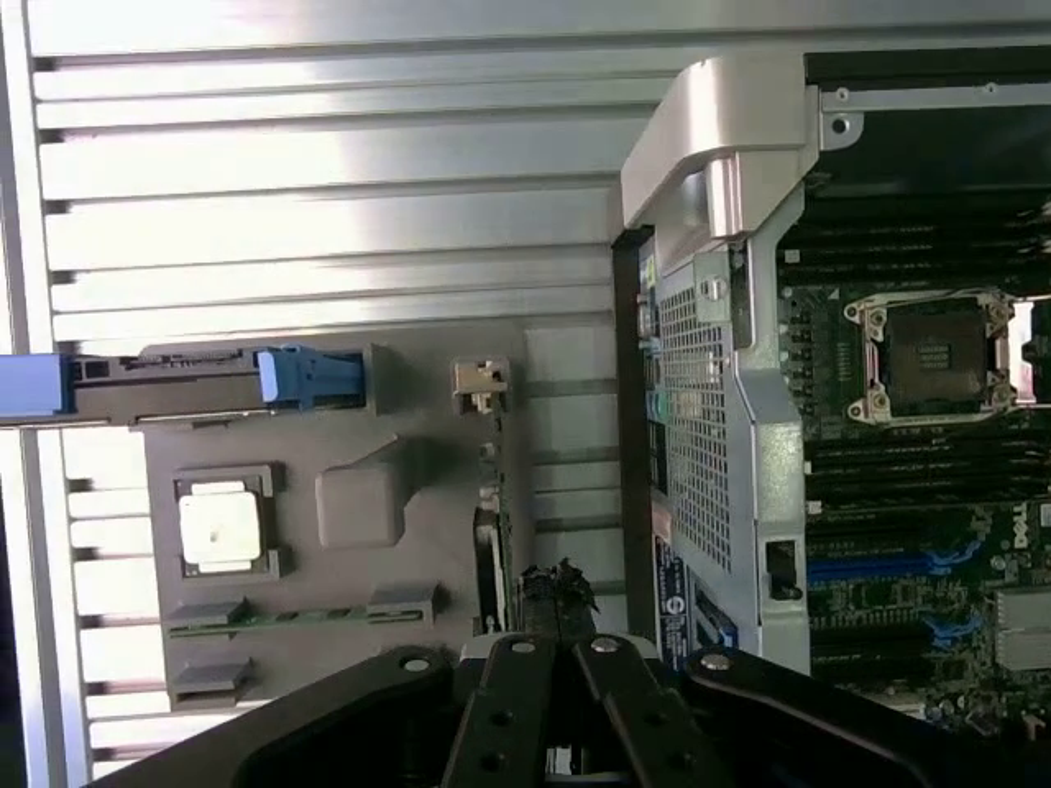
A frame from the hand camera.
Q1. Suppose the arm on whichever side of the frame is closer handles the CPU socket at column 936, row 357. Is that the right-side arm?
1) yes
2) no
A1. 1) yes

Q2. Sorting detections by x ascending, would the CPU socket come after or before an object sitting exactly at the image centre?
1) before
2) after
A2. 2) after

